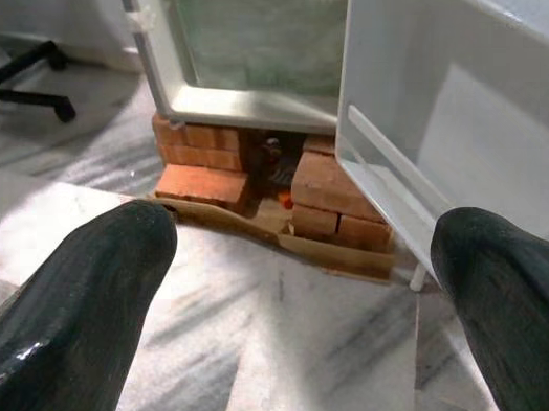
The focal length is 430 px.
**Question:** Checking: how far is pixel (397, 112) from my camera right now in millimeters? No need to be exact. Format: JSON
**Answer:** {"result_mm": 609}

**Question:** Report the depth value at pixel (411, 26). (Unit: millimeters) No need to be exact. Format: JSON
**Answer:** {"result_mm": 499}

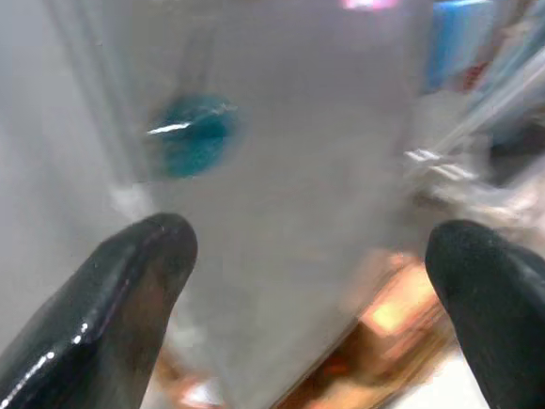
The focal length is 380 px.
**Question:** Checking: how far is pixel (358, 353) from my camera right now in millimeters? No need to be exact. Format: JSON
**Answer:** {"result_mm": 831}

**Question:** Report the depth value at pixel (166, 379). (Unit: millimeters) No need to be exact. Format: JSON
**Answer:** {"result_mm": 747}

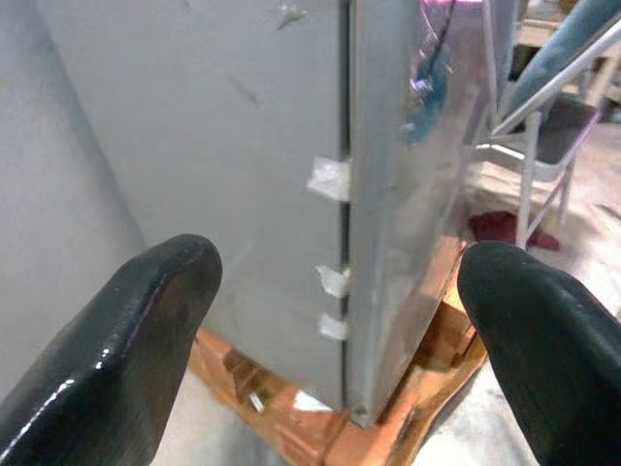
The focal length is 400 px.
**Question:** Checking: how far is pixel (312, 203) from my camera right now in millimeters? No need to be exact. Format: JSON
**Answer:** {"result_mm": 360}

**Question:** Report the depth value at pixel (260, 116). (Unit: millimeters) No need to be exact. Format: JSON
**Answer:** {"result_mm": 337}

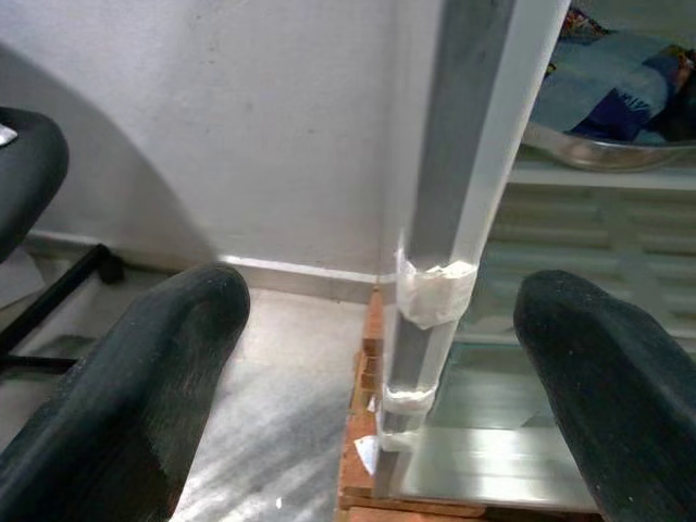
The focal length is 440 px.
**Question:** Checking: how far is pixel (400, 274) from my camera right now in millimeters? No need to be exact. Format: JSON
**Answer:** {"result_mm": 188}

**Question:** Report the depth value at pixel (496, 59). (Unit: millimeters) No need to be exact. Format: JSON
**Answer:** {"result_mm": 114}

